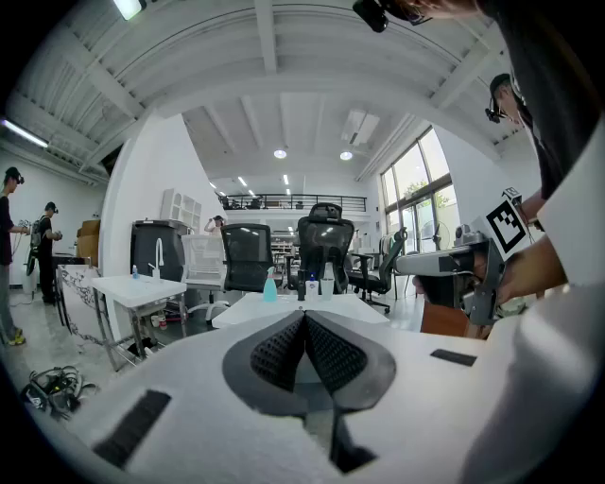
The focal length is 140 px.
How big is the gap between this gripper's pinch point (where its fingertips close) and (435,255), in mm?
163

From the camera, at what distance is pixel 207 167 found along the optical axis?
5.584 m

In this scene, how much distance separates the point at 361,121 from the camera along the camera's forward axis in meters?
3.870

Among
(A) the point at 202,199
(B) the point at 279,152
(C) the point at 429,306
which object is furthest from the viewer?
(B) the point at 279,152

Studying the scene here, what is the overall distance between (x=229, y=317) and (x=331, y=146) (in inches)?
272.40

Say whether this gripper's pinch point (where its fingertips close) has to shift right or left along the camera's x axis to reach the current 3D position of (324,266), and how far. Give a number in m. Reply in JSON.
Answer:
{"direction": "right", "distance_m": 0.169}

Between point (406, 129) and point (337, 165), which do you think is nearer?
point (406, 129)

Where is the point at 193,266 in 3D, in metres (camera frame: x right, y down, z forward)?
(-1.128, 0.250, 1.244)

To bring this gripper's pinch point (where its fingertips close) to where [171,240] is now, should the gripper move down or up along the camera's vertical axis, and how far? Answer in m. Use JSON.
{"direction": "up", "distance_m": 0.066}

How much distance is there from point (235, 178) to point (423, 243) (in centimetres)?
834.8

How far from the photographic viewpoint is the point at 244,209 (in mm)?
6355

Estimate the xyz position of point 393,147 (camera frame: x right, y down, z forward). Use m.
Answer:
(3.324, -3.461, 4.167)

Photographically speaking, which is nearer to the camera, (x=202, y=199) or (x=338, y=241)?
(x=338, y=241)

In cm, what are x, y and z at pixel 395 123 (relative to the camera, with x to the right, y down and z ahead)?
(309.8, -398.6, 345.4)

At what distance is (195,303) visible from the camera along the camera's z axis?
1.417 m

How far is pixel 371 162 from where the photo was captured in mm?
5213

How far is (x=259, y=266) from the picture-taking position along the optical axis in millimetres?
1250

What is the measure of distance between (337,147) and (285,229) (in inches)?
178.15

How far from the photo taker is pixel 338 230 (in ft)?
3.984

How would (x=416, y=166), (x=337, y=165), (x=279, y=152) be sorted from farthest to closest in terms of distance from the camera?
1. (x=337, y=165)
2. (x=279, y=152)
3. (x=416, y=166)

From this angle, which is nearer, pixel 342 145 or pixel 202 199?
pixel 202 199

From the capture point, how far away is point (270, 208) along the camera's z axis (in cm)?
649.1

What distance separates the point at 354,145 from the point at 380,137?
112.3 cm

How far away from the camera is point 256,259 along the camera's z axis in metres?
1.236

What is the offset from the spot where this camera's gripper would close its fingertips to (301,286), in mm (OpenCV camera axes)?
(-21, 209, 696)

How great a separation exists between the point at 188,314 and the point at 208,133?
6.410 m

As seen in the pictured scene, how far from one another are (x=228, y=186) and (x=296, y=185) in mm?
3494
